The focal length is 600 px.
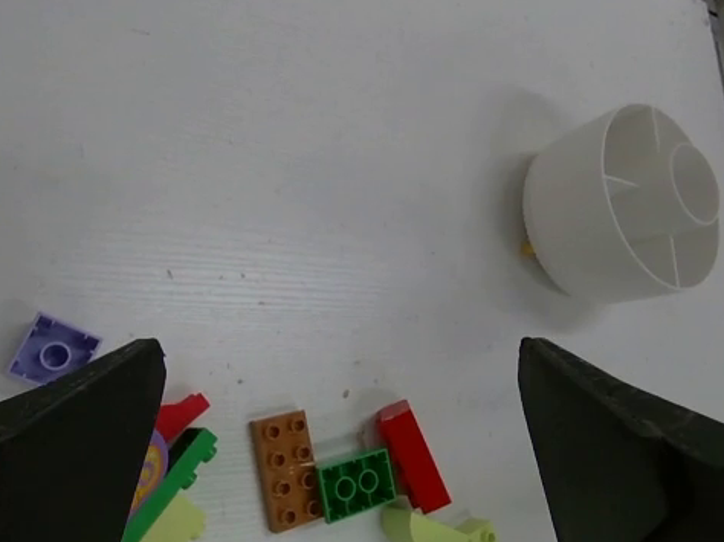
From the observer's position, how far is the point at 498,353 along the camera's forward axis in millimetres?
455

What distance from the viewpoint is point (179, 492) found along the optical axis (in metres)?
0.31

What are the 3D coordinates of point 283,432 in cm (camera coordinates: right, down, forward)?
(-4.5, 9.3, 34.2)

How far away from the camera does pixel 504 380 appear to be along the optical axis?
0.45m

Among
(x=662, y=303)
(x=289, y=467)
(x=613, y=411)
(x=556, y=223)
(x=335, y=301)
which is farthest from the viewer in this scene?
(x=662, y=303)

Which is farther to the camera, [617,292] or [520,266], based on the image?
[520,266]

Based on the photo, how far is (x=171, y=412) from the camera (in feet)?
1.01

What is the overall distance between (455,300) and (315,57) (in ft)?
0.66

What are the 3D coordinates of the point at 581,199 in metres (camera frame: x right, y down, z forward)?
(0.156, -0.051, 0.426)

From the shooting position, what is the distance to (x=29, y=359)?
0.27 metres

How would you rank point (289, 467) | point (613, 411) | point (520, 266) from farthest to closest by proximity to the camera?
point (520, 266) > point (289, 467) > point (613, 411)

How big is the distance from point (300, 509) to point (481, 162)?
0.993 feet

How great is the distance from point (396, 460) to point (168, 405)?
0.460ft

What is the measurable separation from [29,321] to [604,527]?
0.28 metres

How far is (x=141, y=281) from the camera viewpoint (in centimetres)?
32.8

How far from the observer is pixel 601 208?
0.41m

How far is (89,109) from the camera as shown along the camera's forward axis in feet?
1.09

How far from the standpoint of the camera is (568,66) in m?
0.59

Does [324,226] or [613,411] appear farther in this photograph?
[324,226]

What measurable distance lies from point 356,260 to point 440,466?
0.15m

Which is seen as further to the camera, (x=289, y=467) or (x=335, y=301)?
(x=335, y=301)

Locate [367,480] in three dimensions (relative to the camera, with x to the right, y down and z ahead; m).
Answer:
(0.003, 0.127, 0.358)
